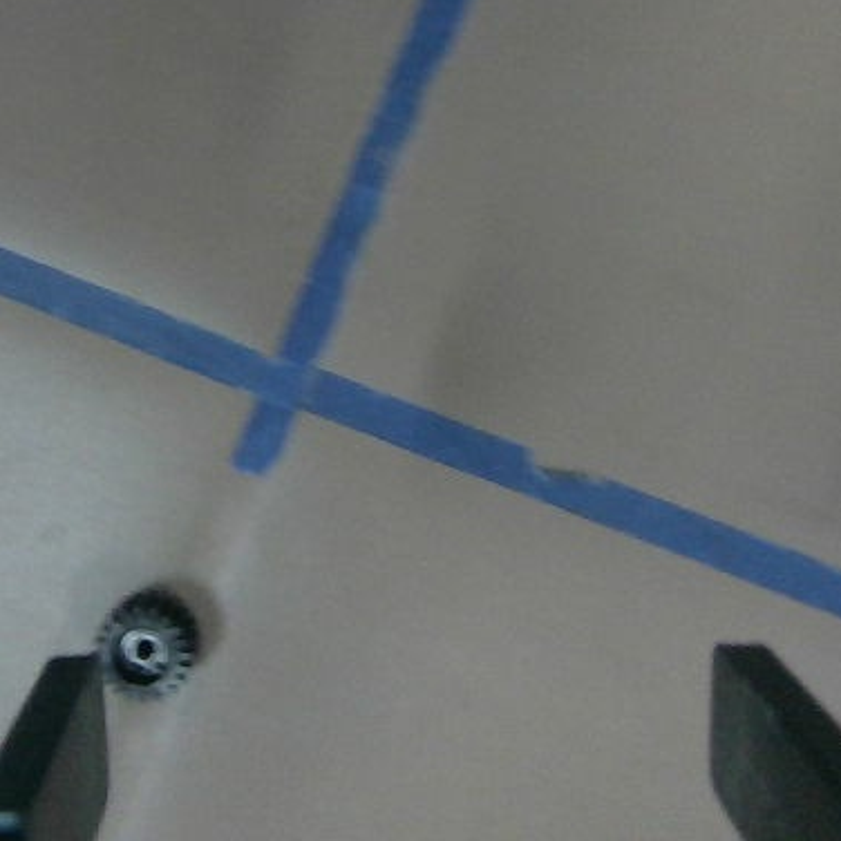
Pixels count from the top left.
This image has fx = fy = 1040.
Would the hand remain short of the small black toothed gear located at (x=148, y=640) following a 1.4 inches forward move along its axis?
Yes.

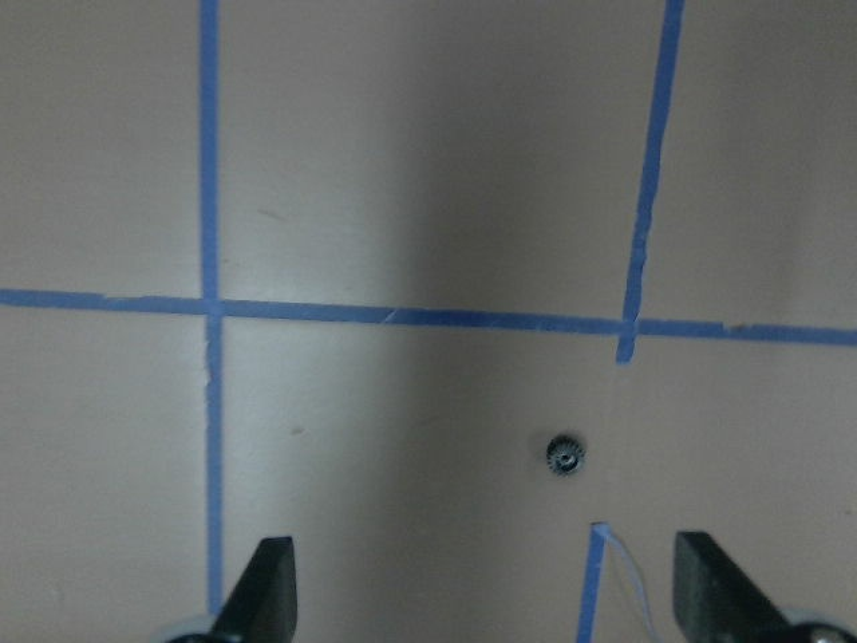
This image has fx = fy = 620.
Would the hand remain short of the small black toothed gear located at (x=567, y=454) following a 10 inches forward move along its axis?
No.

